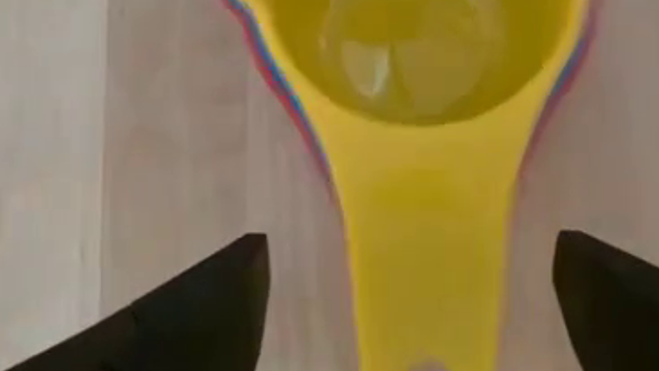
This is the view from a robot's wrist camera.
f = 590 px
Query: Is it more than 10 cm from the camera to point (215, 101)?
Options: No | Yes
Result: Yes
Query: What's the z-distance of point (562, 65) from the camera?
Options: 12.3 cm | 20.3 cm
Result: 12.3 cm
Query: What's the depth to point (627, 164)?
Options: 9.4 cm | 61.8 cm | 17.6 cm | 33.0 cm
Result: 17.6 cm
Query: How far does the camera sit from point (434, 112)?
Options: 16.8 cm | 8.4 cm
Result: 16.8 cm
